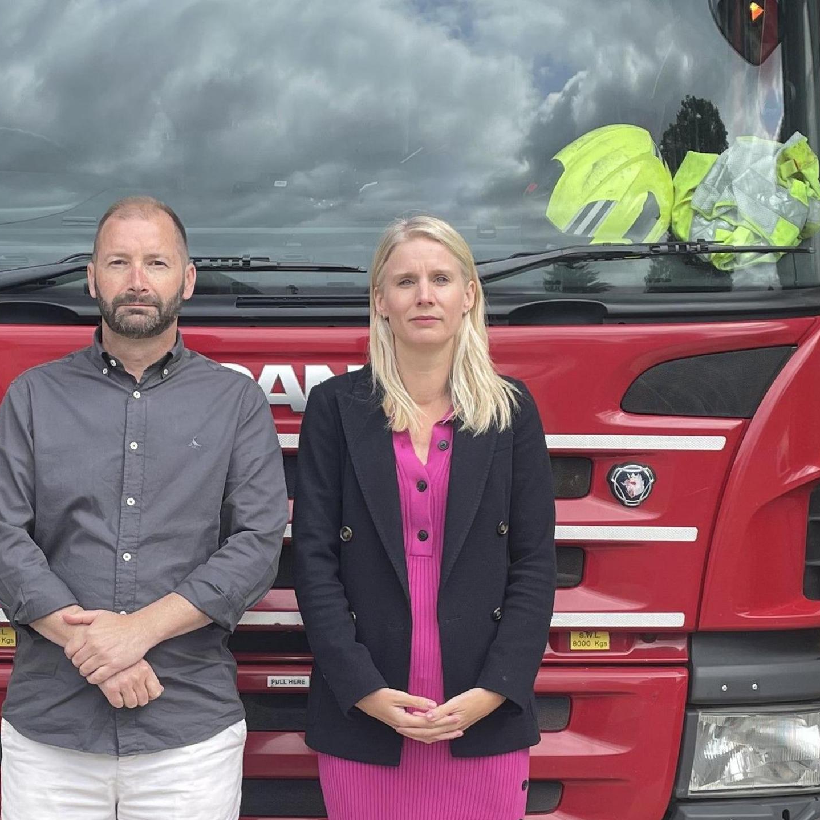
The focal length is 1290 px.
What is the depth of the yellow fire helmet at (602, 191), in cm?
283.0
